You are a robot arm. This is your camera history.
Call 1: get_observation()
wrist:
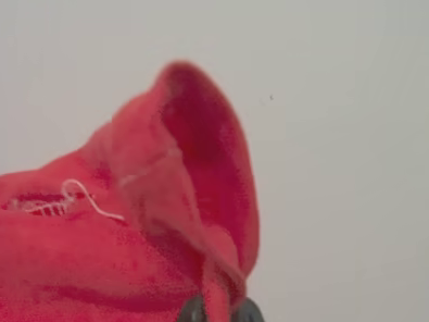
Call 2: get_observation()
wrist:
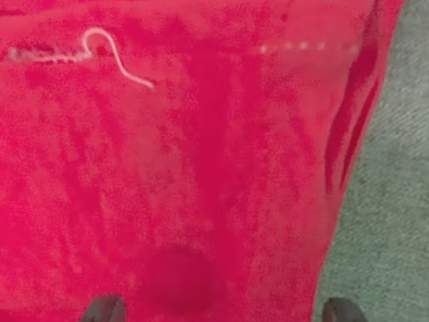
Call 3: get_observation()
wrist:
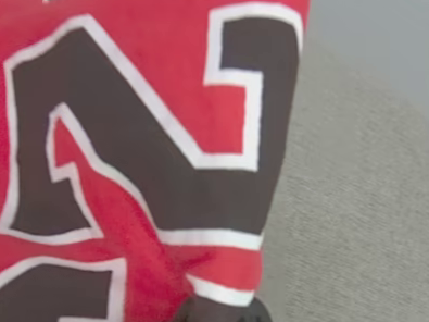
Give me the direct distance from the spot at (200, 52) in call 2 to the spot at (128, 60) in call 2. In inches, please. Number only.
0.6
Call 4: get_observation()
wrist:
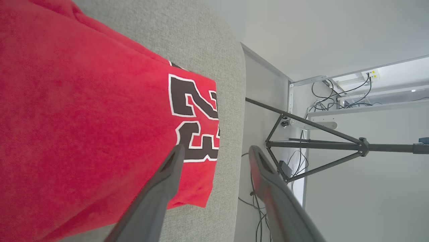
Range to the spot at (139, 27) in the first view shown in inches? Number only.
13.0
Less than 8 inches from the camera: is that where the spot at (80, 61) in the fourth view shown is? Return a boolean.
true
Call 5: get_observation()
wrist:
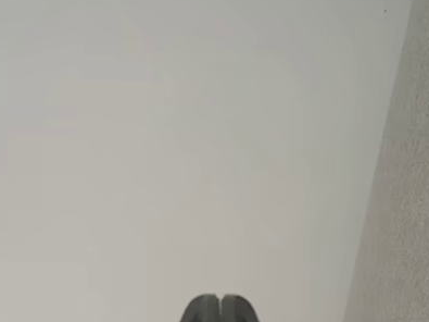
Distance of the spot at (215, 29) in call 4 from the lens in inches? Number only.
10.8
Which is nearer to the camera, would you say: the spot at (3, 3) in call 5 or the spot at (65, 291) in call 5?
spot at (3, 3) in call 5
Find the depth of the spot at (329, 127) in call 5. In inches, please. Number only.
23.8
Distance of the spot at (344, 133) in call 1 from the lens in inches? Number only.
11.8
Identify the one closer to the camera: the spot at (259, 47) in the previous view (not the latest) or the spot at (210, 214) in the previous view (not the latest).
spot at (210, 214) in the previous view (not the latest)
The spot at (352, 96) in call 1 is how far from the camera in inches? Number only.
11.8
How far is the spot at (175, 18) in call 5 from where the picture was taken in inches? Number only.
21.7
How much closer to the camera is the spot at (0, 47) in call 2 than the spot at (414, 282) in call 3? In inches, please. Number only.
7.3
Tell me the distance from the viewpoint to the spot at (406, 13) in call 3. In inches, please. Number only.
24.7
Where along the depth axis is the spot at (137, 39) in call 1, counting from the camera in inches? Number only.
13.0
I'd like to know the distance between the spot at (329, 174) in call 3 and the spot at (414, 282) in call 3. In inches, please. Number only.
3.2
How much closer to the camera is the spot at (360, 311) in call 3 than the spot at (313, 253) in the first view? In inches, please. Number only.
1.8
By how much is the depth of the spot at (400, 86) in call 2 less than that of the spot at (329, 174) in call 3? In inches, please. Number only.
7.5
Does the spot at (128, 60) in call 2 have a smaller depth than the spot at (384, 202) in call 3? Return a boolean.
true
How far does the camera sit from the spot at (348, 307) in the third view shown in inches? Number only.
10.7
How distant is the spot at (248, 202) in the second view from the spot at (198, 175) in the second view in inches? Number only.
0.5
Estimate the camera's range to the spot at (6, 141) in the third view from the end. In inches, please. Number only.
6.6
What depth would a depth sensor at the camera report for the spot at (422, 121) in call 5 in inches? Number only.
11.9
